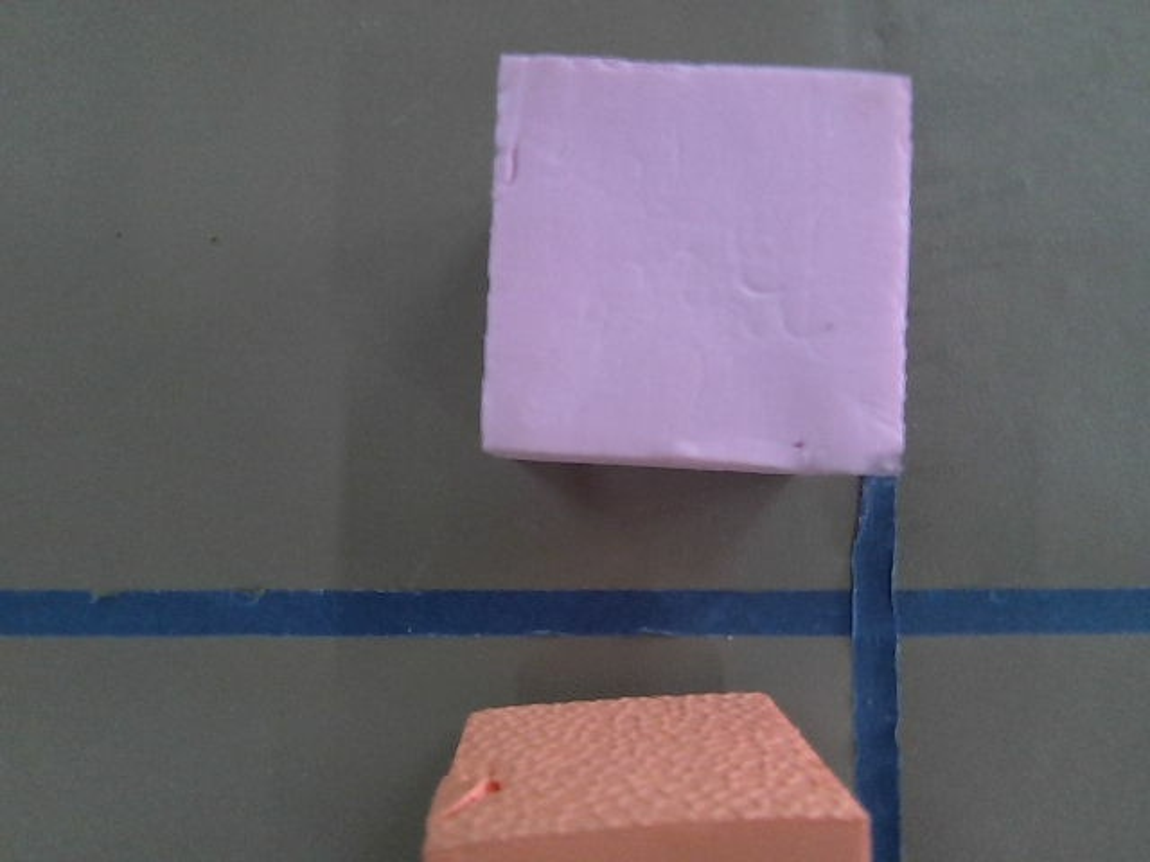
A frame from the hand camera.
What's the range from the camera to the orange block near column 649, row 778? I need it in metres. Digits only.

0.12

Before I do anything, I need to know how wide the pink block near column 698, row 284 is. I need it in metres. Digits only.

0.06

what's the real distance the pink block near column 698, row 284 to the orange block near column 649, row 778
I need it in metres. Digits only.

0.07

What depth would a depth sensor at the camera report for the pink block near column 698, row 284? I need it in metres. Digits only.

0.12

